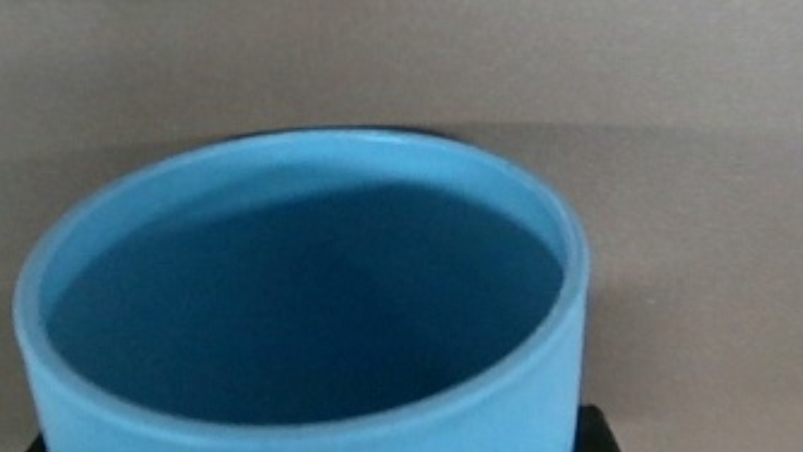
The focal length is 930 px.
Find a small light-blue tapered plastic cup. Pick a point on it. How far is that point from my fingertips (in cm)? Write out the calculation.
Where the fingertips would meet: at (329, 438), depth ≈ 16.4 cm
Small light-blue tapered plastic cup: at (301, 342), depth ≈ 16.8 cm
Ahead = object depth - fingertip depth = 16.8 - 16.4 = 0.4 cm
Right of the fingertips ≈ -0.5 cm
Down from the fingertips ≈ -1.6 cm
Straight-line distance = √(ahead² + right² + down²) = √(0.4² + (-0.5)² + (-1.6)²) = 1.7 cm
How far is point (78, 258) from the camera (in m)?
0.136
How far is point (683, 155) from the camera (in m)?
0.164
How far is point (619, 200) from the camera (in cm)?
16.6
